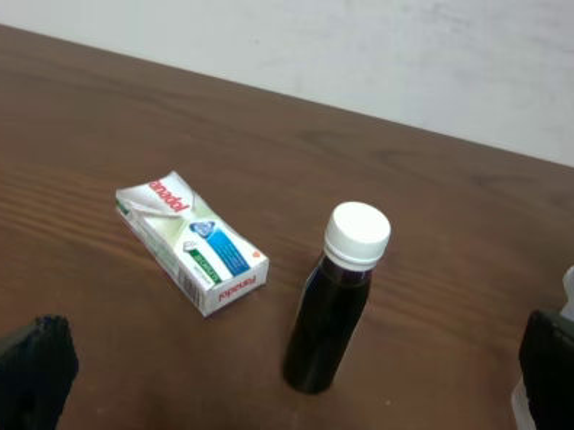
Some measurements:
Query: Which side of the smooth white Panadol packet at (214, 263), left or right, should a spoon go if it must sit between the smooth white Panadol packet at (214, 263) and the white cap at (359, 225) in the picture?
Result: Right.
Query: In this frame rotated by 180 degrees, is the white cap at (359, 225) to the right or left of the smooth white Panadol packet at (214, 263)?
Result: Left.
